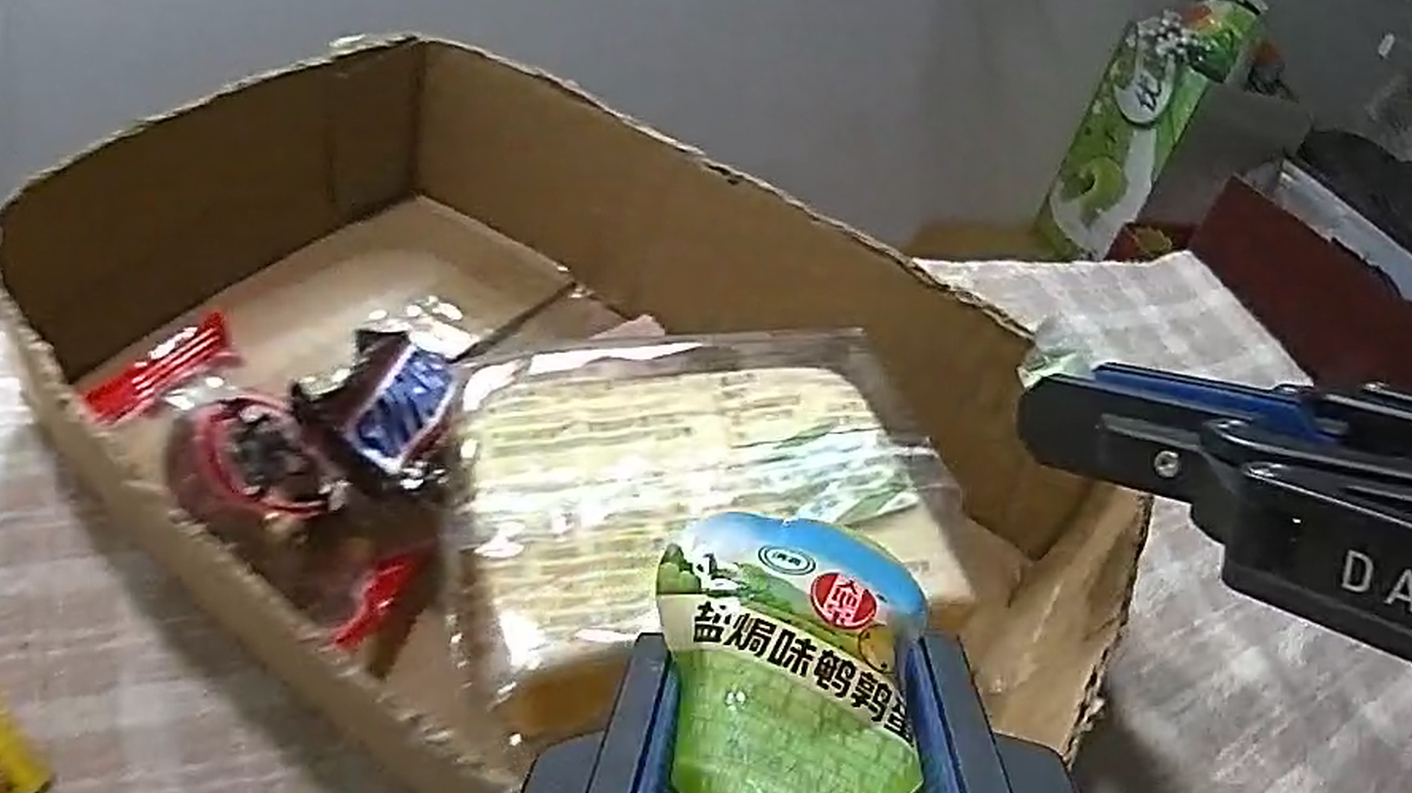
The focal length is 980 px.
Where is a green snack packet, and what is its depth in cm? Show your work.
Position in the image: (786, 620)
Endpoints: (678, 715), (902, 692)
Size in the image = √((902 − 678)² + (715 − 692)²) = 225 px
Real size ≈ 2.6 cm
Distance from the camera = focal length × real size ÷ size in the image = 980 × 2.6 ÷ 225 = 11.3 cm
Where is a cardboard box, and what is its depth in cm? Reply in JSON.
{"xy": [326, 189], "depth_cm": 28.2}
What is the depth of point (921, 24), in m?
0.756
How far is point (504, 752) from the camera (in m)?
0.182
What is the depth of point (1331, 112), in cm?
104.8
